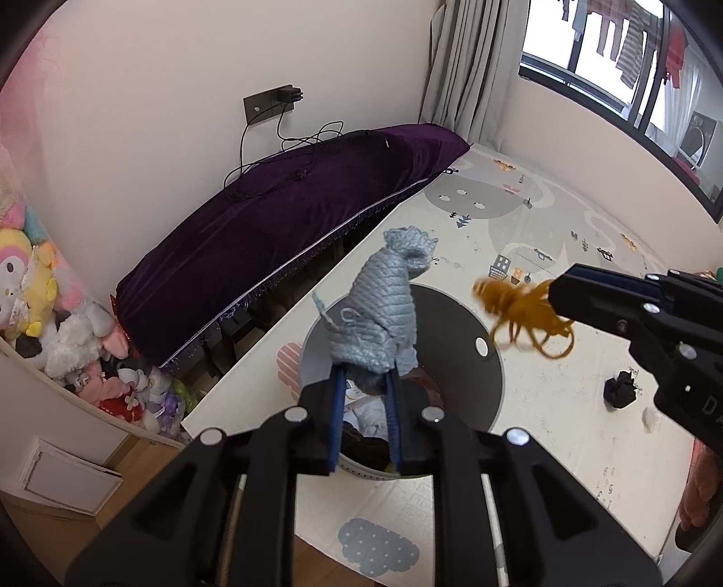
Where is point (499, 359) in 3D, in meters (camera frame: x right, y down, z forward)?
(0.146, 0.073, 0.269)

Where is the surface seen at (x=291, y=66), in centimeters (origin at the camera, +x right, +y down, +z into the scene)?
(-21.4, -66.3, 58.9)

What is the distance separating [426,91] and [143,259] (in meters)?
1.49

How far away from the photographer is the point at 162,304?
0.48m

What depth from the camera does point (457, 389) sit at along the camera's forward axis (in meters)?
0.37

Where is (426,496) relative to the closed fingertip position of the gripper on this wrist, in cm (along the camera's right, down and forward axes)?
(11.5, 33.9, 26.7)

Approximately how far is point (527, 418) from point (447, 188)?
83.6cm

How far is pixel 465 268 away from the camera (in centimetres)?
71.4

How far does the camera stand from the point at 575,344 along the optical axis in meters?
0.58

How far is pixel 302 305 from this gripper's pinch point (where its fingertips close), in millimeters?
521

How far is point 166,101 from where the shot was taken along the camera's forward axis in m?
0.39

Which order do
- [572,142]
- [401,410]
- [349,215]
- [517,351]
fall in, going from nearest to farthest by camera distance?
[401,410], [517,351], [349,215], [572,142]

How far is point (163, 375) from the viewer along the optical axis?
1.863 feet

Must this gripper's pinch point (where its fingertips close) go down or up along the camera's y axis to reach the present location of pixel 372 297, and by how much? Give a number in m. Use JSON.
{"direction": "up", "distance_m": 0.033}

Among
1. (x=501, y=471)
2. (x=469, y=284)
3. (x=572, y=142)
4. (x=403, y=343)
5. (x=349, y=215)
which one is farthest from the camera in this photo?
(x=572, y=142)

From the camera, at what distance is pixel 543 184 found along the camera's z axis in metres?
1.08

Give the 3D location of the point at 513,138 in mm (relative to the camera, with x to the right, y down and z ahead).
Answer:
(816, -842, 1186)

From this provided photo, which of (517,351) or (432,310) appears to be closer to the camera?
(432,310)

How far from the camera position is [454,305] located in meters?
0.31

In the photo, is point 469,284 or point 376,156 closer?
point 469,284

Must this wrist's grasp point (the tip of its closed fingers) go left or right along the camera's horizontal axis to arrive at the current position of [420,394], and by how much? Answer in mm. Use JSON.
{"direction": "right", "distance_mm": 19}

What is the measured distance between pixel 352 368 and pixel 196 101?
2.373 ft

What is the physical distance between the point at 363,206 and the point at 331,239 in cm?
14.6

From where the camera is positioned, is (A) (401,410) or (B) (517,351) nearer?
(A) (401,410)

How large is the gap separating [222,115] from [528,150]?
1.45m

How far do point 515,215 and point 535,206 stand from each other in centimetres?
17.3

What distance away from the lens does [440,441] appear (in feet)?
0.21
